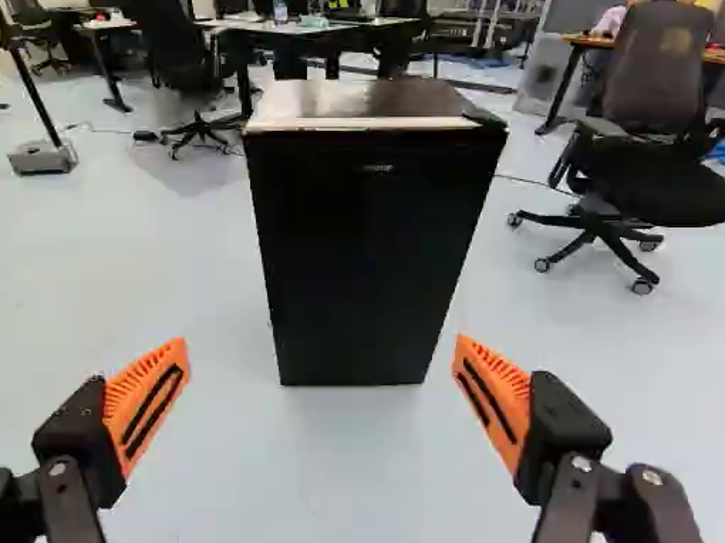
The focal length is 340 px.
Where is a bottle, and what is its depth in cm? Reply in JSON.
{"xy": [280, 0], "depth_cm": 211.3}
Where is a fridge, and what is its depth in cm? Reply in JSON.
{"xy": [373, 266], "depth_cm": 78.2}
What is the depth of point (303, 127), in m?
0.608
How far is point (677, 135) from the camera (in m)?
1.419
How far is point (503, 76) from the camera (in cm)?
460.7
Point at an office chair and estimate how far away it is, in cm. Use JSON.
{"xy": [650, 174], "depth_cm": 127.8}
